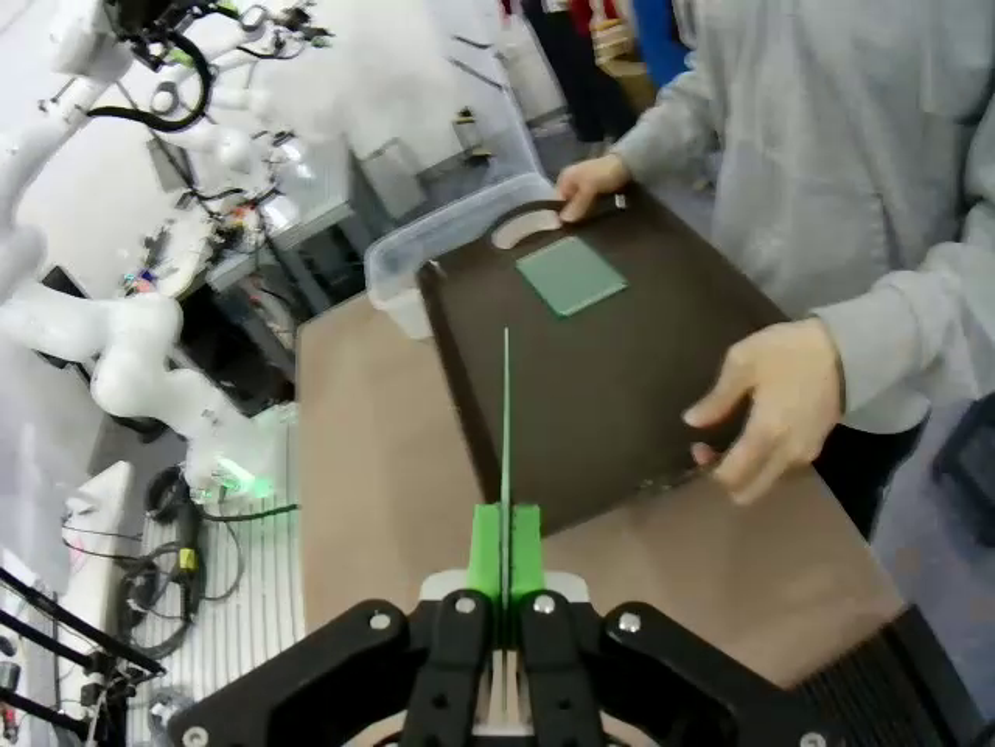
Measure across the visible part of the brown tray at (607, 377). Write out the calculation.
Physical size ≈ 29.4 cm
Edge pixels: (454, 402), (768, 302)
Size in the image = √((768 − 454)² + (402 − 302)²) = 330 px
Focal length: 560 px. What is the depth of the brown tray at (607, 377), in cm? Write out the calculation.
Distance = focal length × physical size ÷ size in the image = 560 × 29.4 ÷ 330 = 49.9 cm
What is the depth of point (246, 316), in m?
2.008
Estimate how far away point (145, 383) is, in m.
0.773
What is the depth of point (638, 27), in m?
1.732
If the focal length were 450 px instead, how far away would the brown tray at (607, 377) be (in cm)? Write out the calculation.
Distance = focal length × physical size ÷ size in the image = 450 × 29.4 ÷ 330 = 40.1 cm
